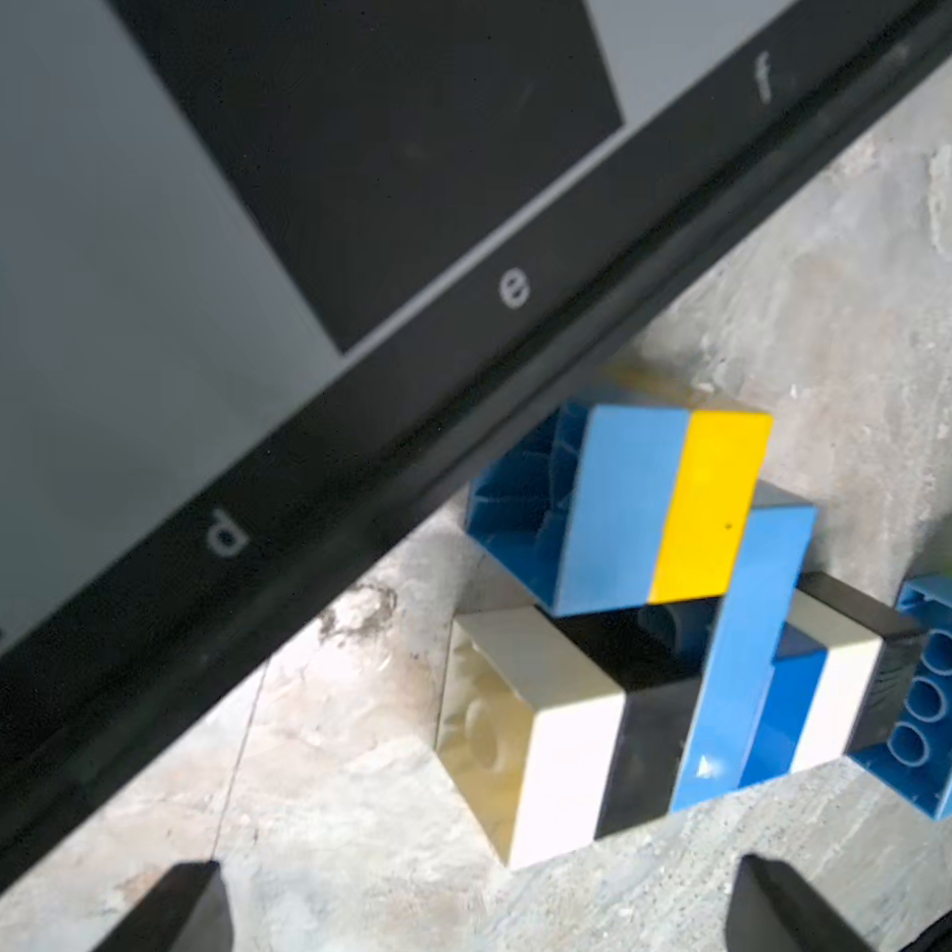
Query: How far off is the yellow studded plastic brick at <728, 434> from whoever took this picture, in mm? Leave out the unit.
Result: 113
